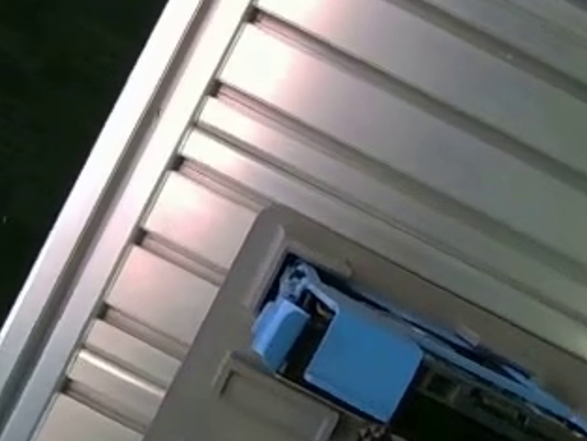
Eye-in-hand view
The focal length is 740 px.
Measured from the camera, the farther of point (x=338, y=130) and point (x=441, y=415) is point (x=338, y=130).
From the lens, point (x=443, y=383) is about 20.4 cm away.
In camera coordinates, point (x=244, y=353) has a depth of 34.9 cm.
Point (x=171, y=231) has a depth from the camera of 35.6 cm.
